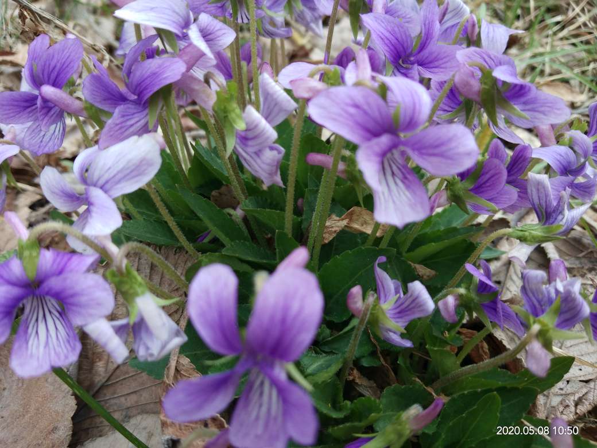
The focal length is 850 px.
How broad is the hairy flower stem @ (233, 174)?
2 mm
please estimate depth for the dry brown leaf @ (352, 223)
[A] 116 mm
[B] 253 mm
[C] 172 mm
C
